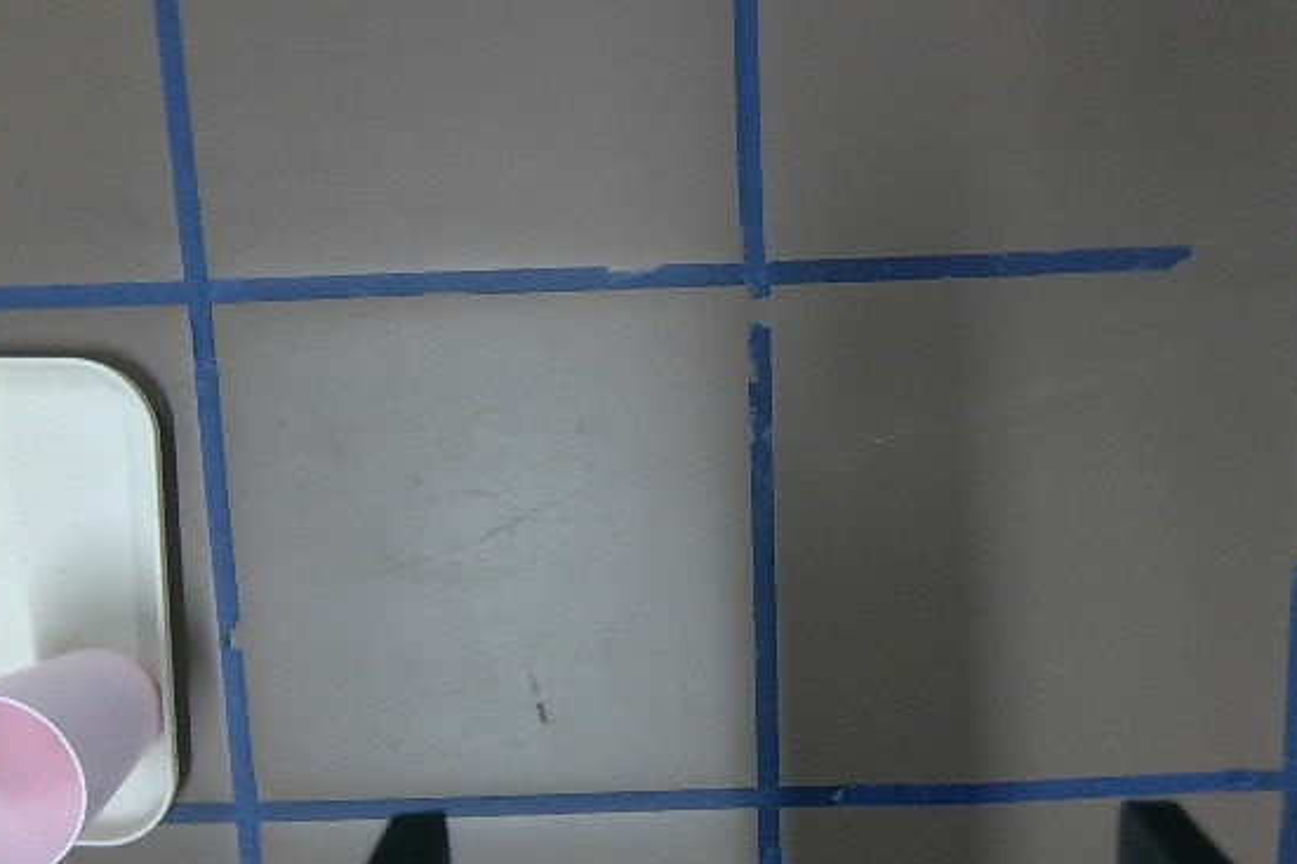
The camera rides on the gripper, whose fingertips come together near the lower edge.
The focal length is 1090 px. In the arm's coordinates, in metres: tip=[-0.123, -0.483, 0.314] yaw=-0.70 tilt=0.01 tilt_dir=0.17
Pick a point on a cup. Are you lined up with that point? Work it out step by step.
Cup: pixel (36, 749)
Going straight down, the gripper lands at: (724, 487)
Offset right in the picture ~ -0.302 m
Offset up in the picture ~ -0.108 m
Picture right, in the arm's axes = (cos(yaw), sin(yaw)) = (cos(-0.70), sin(-0.70)) = (0.765, -0.644)
Picture up, in the arm's axes = (-sin(yaw), cos(yaw)) = (0.644, 0.765)
Move = offset right * picture right + offset up * picture up = -0.302 * (0.765, -0.644) + (-0.108) * (0.644, 0.765) = (-0.301, 0.112) m
Goal = tip + move = (-0.123, -0.483) + (-0.301, 0.112) = (-0.424, -0.371) m
Length of the move = sqrt((-0.301)**2 + 0.112**2) = 0.321 m
Lined up (within 0.02 m)? 0.321 >= 0.02, so no
